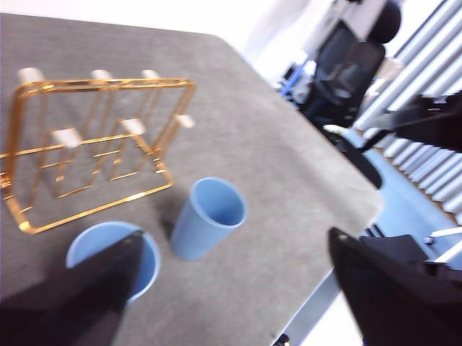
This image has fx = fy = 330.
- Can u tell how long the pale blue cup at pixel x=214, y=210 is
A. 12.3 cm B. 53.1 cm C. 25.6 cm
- A.
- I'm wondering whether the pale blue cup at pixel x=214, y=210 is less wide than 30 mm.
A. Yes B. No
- B.
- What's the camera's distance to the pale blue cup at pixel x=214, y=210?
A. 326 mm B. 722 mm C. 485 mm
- C.
